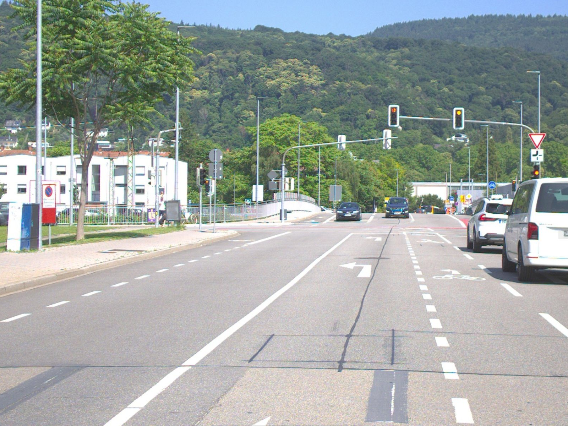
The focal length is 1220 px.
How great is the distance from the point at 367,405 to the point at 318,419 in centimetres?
75

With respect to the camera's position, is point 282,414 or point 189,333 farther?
point 189,333

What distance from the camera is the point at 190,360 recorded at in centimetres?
1137

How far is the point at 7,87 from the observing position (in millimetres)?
38310

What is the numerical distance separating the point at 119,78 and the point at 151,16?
7.41ft

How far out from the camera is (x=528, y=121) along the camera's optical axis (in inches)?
2304

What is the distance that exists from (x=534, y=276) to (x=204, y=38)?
65.2 ft

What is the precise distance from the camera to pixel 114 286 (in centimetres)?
2116

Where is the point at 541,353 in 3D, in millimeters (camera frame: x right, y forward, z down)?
(2529, 11953, 1373)

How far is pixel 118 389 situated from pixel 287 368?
169 cm

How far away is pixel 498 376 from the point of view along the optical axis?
34.6 ft

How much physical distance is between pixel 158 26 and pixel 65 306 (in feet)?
73.4

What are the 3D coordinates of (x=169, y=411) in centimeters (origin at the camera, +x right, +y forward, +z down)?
(-80, 860, 139)

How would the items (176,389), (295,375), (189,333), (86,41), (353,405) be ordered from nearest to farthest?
1. (353,405)
2. (176,389)
3. (295,375)
4. (189,333)
5. (86,41)

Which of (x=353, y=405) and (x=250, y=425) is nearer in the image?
(x=250, y=425)

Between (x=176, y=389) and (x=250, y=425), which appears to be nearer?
(x=250, y=425)

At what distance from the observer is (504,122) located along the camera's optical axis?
5868cm

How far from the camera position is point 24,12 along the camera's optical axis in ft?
127

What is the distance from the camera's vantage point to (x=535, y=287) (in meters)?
21.5

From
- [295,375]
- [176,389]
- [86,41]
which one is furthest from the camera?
[86,41]

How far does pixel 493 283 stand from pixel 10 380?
13483 mm

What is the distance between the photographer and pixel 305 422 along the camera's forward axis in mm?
8277

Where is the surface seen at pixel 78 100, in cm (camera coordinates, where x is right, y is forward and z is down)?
(-674, 3996, -368)
